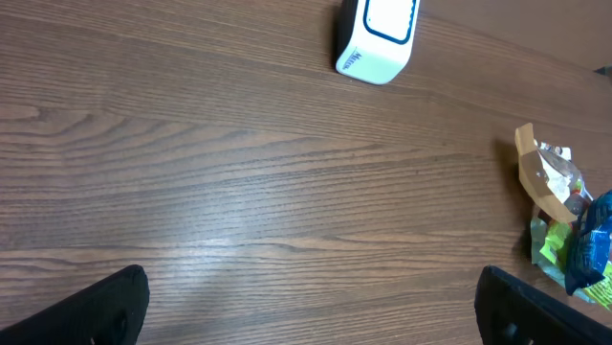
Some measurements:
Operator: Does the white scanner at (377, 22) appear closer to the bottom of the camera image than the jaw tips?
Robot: no
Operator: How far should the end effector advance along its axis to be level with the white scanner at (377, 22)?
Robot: 34.7cm
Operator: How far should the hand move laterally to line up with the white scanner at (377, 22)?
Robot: right: 8.5cm
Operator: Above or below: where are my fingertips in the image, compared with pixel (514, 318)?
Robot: above
